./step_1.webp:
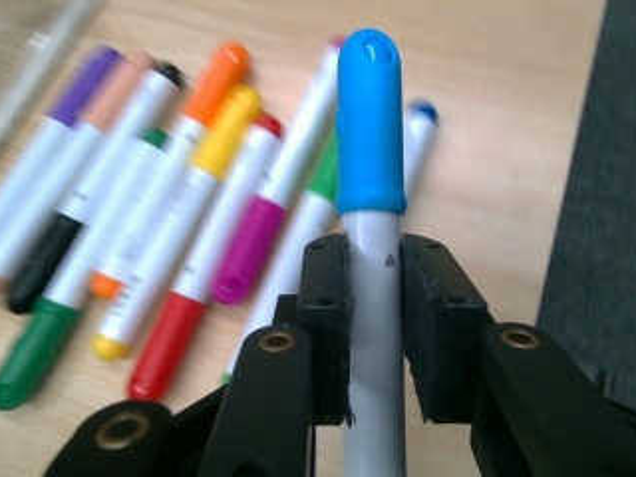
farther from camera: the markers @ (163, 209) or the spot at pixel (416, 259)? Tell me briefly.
Farther: the markers @ (163, 209)
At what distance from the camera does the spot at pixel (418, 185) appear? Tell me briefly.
It's about 19.6 centimeters away.
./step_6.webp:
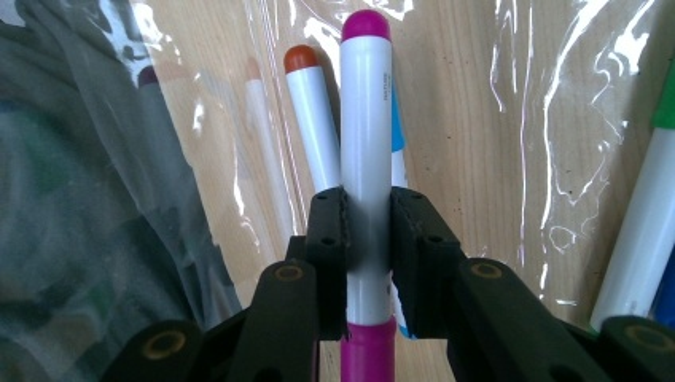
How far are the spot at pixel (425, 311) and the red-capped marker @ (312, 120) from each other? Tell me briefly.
Somewhere around 8.8 centimeters.
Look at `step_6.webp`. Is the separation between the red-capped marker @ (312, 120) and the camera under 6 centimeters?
no
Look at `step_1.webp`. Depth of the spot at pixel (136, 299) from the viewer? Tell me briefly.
It's about 18.4 centimeters away.
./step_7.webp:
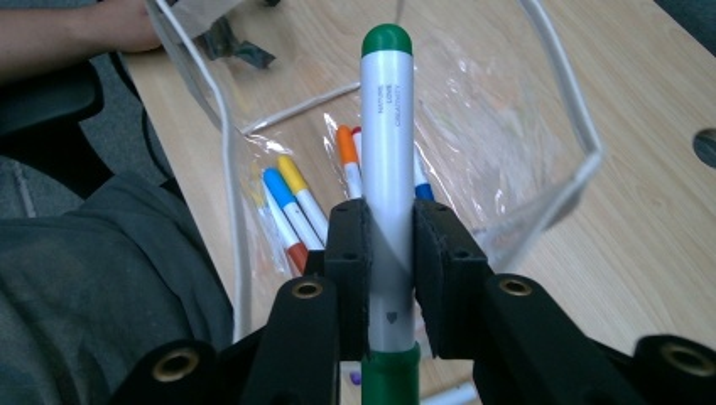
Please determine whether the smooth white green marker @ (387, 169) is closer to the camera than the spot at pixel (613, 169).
yes
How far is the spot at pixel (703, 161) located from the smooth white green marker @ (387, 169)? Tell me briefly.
The distance is about 45.2 centimeters.
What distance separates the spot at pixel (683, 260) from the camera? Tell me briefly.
Estimated at 35.2 centimeters.
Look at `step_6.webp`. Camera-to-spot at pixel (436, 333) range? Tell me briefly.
Approximately 8.0 centimeters.
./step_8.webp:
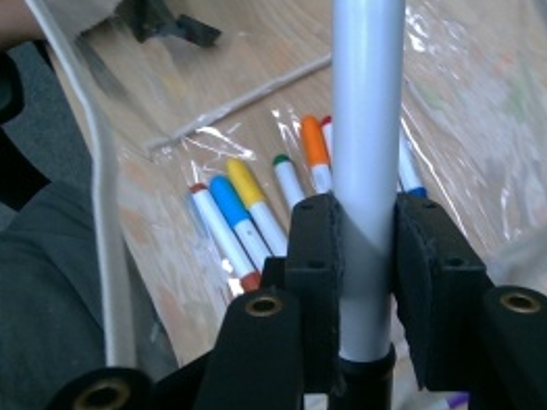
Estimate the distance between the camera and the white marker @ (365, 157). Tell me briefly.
It's about 9.9 centimeters away.
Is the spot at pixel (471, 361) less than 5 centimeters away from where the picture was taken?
no
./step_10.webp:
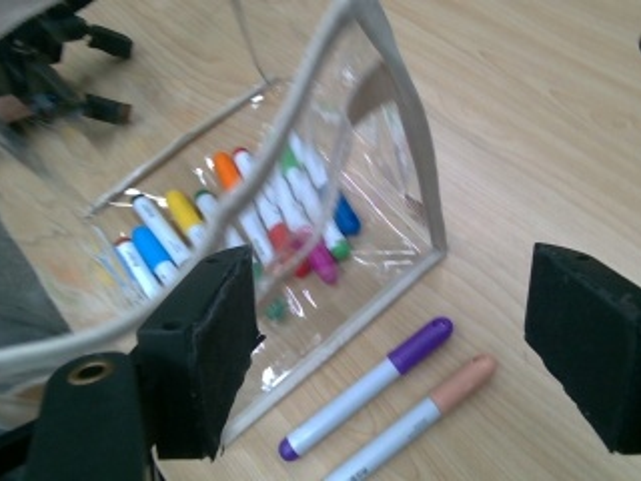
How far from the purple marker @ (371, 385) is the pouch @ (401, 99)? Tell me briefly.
Roughly 17.7 centimeters in a straight line.
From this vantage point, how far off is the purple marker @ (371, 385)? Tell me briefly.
Estimated at 27.2 centimeters.
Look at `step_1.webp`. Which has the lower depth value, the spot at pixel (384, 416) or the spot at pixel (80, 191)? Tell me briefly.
It looks like the spot at pixel (384, 416) is nearer.
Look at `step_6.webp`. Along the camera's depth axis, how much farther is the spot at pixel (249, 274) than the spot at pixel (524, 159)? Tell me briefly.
Depth difference is 5.6 centimeters.
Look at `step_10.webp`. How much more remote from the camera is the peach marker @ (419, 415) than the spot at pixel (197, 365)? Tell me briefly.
The peach marker @ (419, 415) sits 18.8 centimeters further back.
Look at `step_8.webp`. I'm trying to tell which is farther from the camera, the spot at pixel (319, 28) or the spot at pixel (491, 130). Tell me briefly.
The spot at pixel (319, 28) is further.
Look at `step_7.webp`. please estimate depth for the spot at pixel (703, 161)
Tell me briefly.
Roughly 38.5 centimeters from the viewpoint.
